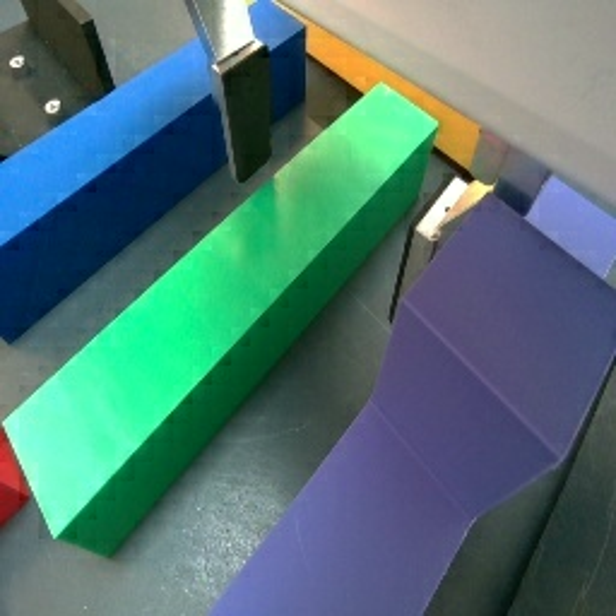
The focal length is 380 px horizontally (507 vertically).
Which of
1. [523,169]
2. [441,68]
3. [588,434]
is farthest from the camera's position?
[588,434]

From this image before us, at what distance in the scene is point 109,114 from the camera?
0.184 meters

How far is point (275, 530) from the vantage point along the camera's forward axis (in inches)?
3.18

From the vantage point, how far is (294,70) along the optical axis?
231mm

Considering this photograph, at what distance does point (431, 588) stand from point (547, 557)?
3.14 inches

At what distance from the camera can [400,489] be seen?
84mm

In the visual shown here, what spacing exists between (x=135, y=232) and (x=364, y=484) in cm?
16.3

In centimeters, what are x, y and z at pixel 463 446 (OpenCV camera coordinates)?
(3.0, 1.9, 7.0)

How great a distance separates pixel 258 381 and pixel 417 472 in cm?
9.1

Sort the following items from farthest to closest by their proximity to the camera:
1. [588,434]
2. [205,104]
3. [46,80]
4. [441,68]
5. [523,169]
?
[46,80], [205,104], [588,434], [523,169], [441,68]

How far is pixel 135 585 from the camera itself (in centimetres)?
13.4

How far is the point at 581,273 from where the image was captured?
0.066 m

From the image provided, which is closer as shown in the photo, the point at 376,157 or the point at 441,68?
the point at 441,68

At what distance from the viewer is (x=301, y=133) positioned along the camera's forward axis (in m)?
0.236

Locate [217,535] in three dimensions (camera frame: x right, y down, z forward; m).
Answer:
(-0.031, 0.065, 0.141)

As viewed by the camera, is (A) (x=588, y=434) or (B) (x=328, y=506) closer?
(B) (x=328, y=506)

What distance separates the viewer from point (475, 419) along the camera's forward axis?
6.4 cm

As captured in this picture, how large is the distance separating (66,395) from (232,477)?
0.064 metres

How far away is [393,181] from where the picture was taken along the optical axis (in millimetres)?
174

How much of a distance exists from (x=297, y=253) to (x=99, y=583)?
11.6 cm

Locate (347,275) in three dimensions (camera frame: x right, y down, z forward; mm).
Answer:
(23, -12, 186)

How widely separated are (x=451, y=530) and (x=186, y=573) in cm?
9.9
